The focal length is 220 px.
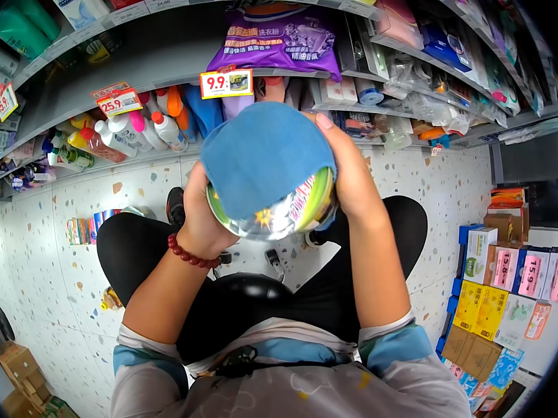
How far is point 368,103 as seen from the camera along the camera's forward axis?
547 millimetres

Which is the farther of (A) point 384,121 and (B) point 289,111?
(A) point 384,121

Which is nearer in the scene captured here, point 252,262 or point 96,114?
point 96,114

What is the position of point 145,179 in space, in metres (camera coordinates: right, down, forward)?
(-0.523, -0.118, 0.723)

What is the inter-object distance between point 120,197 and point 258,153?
2.593ft

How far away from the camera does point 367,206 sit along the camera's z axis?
21.4cm

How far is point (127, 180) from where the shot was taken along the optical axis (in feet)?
2.294

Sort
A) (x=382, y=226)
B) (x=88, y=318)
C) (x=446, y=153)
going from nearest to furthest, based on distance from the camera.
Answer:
(x=382, y=226), (x=88, y=318), (x=446, y=153)

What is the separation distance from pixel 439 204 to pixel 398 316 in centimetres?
108.5

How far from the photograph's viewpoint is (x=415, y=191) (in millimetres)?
967

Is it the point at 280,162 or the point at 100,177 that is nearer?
the point at 280,162

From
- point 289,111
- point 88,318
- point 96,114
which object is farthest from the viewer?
point 88,318

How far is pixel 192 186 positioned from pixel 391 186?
96.4cm

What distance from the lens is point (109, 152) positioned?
1.700 ft

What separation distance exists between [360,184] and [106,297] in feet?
2.865

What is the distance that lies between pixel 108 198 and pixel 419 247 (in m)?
1.048

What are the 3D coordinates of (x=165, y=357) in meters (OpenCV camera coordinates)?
(-0.166, 0.227, 0.231)

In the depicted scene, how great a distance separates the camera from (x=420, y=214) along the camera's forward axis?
368 mm

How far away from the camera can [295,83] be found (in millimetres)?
698

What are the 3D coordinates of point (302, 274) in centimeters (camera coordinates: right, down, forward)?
(9.8, 26.9, 85.1)

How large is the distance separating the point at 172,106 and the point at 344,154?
1.492 feet

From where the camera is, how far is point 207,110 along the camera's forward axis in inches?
20.02

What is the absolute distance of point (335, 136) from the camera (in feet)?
0.599
